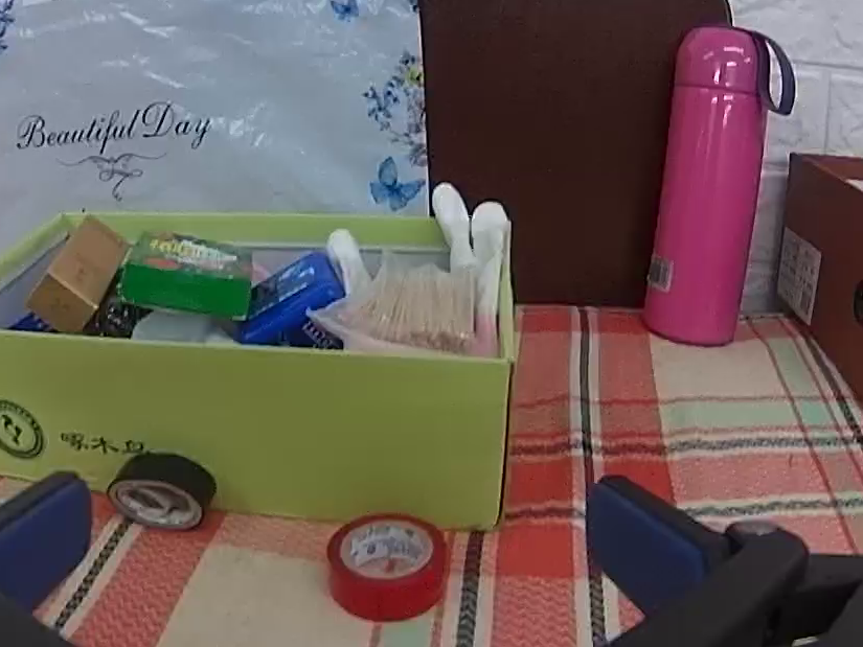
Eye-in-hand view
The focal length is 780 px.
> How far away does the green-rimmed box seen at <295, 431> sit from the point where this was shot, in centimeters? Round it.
About 32 cm
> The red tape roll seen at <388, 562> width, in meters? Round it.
About 0.04 m
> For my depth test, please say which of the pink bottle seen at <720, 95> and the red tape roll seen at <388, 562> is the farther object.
The pink bottle
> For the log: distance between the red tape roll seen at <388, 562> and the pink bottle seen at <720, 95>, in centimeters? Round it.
About 33 cm
